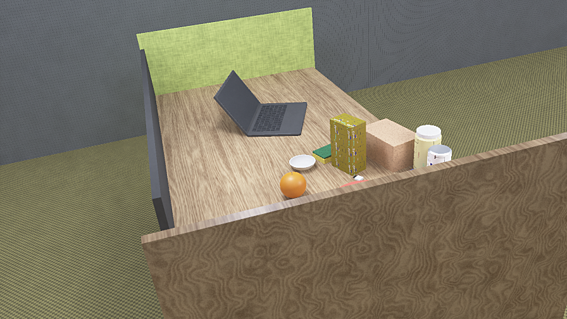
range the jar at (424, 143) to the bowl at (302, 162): 0.4 m
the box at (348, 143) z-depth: 1.4 m
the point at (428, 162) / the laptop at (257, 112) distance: 0.9 m
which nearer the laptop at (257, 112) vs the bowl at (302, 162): the bowl
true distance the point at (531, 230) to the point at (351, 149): 0.6 m
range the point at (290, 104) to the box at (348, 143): 0.7 m
